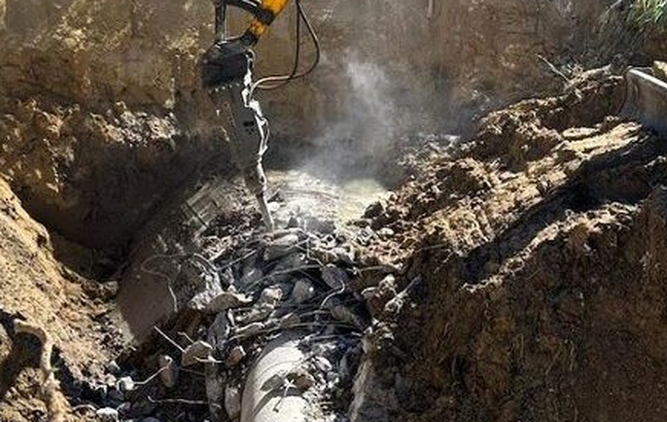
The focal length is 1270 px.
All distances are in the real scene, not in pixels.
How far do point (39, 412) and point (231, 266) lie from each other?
5.29ft

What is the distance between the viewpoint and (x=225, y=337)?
22.6ft

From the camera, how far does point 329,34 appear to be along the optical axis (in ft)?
29.9

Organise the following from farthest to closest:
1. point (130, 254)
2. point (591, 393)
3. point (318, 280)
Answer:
point (130, 254), point (318, 280), point (591, 393)

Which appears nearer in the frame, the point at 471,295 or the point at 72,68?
the point at 471,295

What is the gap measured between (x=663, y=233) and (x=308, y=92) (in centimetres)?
372

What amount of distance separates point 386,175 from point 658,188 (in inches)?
109

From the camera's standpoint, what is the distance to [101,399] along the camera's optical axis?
6.95m

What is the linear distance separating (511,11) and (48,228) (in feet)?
11.6

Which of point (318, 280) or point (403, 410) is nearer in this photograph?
point (403, 410)

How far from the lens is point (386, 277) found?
6.68 meters

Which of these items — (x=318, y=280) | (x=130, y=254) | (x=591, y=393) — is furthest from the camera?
(x=130, y=254)

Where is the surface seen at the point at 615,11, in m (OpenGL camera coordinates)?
(1.92, 1.36, -8.68)

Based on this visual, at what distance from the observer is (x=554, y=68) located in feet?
28.6

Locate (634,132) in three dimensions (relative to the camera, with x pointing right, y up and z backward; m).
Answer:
(1.67, 0.44, -7.17)

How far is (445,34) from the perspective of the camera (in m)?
9.07

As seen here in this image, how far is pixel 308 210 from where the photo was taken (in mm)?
7909

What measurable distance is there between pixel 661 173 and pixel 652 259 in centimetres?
83

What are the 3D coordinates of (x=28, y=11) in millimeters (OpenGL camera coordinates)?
(-2051, 1340, -8395)

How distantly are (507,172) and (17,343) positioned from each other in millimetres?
2914

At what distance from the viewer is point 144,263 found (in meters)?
7.98

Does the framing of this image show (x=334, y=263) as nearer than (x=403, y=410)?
No

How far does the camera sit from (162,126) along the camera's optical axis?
343 inches
